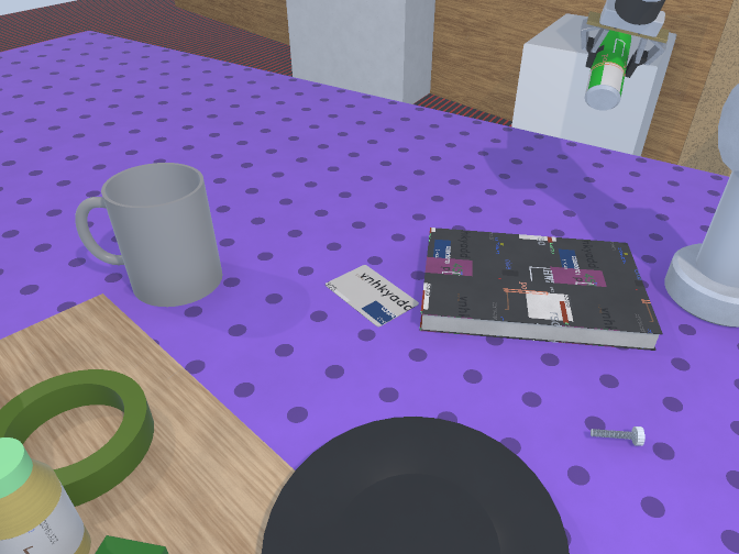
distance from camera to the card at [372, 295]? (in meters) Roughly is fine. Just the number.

0.58

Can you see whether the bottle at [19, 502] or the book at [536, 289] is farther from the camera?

book

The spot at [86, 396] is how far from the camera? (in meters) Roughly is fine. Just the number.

0.47

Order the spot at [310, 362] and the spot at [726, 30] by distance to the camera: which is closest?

spot at [310, 362]

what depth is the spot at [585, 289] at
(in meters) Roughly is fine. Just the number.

0.55

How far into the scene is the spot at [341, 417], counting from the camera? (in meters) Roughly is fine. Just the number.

0.46

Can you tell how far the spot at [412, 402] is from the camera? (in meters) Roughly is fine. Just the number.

0.47

